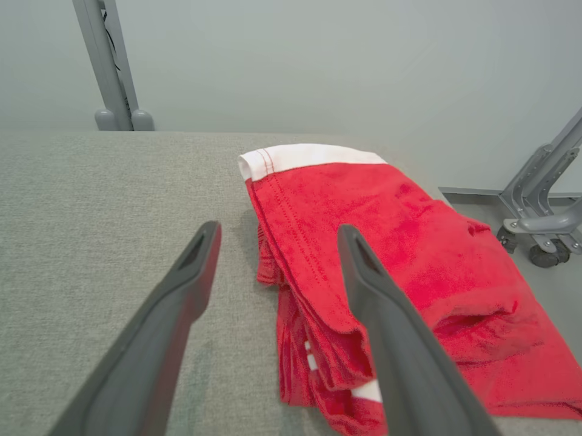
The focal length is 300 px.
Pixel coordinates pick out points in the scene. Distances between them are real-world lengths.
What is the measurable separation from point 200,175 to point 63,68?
44.9 centimetres

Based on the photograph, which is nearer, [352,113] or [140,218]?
[140,218]

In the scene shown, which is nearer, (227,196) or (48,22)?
(227,196)

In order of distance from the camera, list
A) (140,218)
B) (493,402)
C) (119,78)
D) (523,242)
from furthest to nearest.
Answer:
(523,242), (119,78), (140,218), (493,402)

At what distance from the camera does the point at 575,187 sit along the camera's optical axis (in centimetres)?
82.4

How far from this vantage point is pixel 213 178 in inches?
11.15

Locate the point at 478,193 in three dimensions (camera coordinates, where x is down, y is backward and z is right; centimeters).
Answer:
(-6.9, -83.4, 52.3)

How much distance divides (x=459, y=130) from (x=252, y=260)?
66.9cm

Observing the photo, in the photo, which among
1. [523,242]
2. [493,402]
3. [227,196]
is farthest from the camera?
[523,242]

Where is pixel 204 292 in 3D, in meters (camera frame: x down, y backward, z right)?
(0.021, -0.085, -0.025)

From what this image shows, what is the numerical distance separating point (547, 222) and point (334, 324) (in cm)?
82.9

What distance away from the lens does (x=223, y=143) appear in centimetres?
34.0

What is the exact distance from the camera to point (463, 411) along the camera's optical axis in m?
0.053

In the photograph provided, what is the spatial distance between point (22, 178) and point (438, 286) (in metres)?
0.339

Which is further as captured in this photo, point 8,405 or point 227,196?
point 227,196

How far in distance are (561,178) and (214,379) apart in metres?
1.018

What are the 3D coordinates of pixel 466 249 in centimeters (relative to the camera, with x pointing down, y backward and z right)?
(2.0, -19.0, 11.1)

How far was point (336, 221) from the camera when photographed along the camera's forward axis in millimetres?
186

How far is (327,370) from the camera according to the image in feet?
0.493

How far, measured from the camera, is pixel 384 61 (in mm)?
561

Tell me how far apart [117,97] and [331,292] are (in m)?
0.597

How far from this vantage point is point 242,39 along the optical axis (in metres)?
0.510

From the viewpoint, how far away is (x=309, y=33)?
51.5 centimetres
